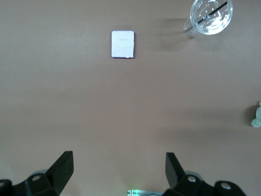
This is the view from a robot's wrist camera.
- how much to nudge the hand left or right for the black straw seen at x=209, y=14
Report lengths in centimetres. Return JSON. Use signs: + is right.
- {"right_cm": 19.9}
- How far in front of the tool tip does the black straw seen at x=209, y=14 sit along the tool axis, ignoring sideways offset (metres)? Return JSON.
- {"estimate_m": 0.235}
